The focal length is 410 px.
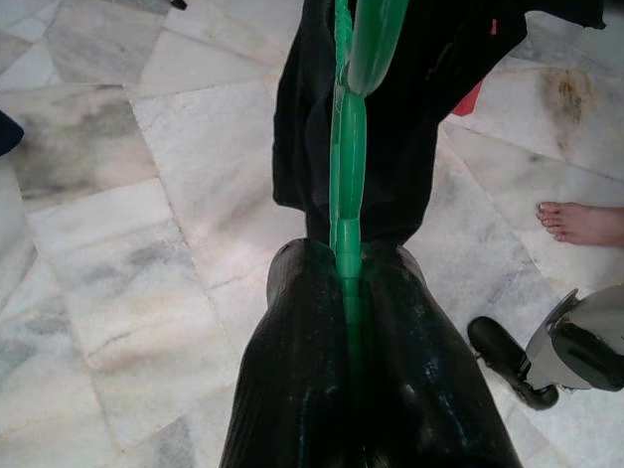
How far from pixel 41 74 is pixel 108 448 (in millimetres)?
920

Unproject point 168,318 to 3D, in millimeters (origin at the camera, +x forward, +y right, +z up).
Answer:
(830, -294, -173)

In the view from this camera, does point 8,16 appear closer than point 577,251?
No

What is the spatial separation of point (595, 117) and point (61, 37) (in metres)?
1.386

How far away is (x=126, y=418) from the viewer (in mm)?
775

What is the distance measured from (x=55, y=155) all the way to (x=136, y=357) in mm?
531

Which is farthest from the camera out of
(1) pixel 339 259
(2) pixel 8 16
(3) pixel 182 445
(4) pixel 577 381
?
(2) pixel 8 16

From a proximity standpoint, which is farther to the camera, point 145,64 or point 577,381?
point 145,64

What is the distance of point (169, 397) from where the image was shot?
0.784 m

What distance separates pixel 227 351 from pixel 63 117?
71.1 cm

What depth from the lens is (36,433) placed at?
0.774m

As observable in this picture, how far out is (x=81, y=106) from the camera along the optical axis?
3.291 feet

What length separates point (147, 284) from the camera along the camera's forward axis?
0.854m

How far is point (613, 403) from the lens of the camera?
0.760m

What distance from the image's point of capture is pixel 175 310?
83.5cm

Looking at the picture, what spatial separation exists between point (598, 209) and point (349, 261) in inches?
39.08

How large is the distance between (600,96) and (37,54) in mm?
1448

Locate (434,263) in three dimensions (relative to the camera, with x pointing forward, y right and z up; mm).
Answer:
(858, 262, -64)

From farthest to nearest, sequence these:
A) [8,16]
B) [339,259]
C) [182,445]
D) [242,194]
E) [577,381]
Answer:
[8,16], [242,194], [182,445], [577,381], [339,259]

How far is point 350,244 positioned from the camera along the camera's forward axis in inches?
3.36

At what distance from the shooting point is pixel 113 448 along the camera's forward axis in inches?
29.92

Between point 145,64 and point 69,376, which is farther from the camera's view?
point 145,64

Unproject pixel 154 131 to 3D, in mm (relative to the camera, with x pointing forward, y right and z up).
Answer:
(971, -378, 246)
